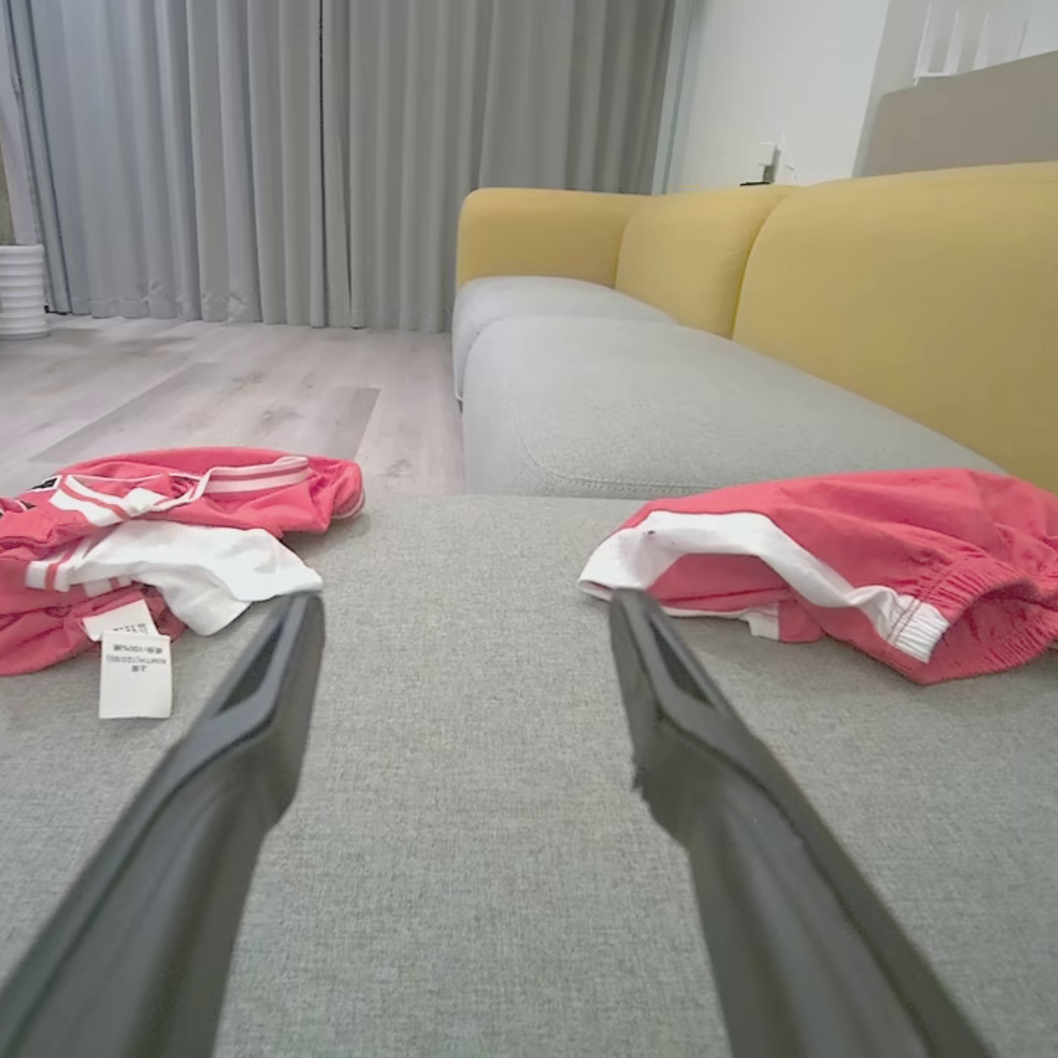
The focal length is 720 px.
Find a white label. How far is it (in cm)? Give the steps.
Location: (135, 656)
Endpoints: (135, 634), (135, 716)
Apparent span = 716 - 634 = 82 px
Physical span: about 3.1 cm
Distance from the camera = focal length * physical span / apparent span = 720 * 3.1 / 82 = 27.2 cm
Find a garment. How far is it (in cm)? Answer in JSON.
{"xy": [155, 526], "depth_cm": 33.1}
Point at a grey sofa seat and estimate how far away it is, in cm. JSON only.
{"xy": [619, 409], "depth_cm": 81.7}
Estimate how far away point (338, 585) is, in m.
0.362
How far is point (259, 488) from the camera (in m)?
0.414
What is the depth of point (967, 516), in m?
0.347
